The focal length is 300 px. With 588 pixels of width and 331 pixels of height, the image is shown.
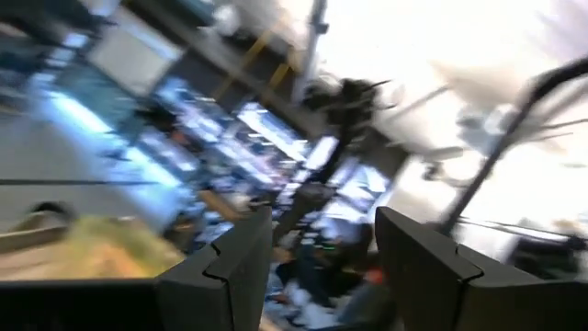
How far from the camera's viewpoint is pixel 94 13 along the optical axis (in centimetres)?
407.2

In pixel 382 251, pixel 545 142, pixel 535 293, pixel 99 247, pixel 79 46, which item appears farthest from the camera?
pixel 79 46

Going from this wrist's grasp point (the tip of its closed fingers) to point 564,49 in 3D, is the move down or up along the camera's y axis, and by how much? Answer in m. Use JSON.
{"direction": "up", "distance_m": 0.900}

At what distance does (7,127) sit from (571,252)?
6.01 meters

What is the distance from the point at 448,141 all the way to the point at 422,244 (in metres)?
4.53

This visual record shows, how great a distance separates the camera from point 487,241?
12.588ft

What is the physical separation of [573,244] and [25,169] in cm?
532.3

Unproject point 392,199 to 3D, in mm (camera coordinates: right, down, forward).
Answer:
(1501, 479, 4664)

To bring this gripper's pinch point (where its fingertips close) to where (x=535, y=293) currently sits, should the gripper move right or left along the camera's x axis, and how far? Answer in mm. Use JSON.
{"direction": "right", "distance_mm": 25}

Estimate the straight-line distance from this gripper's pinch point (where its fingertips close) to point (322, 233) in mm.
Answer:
2914

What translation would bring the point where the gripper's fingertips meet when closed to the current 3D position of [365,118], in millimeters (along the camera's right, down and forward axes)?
(137, -128, 535)

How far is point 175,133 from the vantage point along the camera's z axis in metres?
4.46

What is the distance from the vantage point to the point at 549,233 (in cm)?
331.3

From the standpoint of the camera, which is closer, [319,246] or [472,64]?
[319,246]

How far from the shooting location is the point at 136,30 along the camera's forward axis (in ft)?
14.92

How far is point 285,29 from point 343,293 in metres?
3.44

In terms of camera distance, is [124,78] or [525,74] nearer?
[525,74]

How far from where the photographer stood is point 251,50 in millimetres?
4658

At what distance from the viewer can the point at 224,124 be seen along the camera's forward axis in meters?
4.54

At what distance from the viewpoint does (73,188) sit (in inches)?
110.16

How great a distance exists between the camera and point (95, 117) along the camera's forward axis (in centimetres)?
438.5

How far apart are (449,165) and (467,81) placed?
1.76 meters

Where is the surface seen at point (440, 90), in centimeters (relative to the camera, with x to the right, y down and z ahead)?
(162.6, -88.2, 335.3)

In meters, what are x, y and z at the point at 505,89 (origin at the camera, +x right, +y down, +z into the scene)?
(1.994, -0.752, 2.814)

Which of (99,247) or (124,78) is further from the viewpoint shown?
(124,78)

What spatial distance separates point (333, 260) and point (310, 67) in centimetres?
211.4

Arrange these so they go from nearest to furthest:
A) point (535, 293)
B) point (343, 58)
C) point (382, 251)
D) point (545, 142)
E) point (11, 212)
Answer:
point (535, 293) → point (382, 251) → point (11, 212) → point (545, 142) → point (343, 58)
